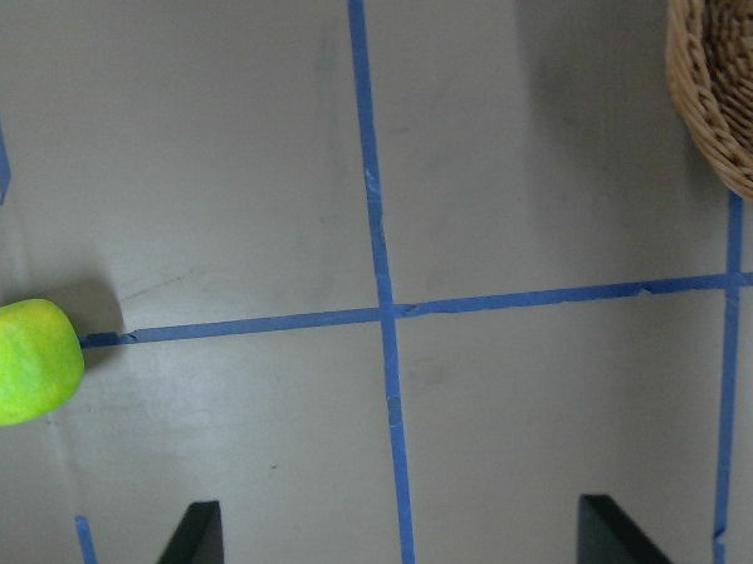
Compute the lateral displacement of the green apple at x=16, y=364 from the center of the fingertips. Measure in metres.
left 0.220 metres
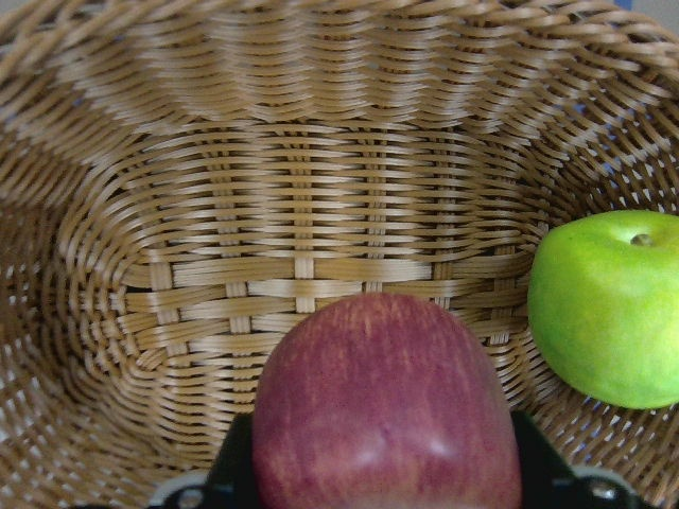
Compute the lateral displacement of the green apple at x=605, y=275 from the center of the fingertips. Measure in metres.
right 0.086 metres
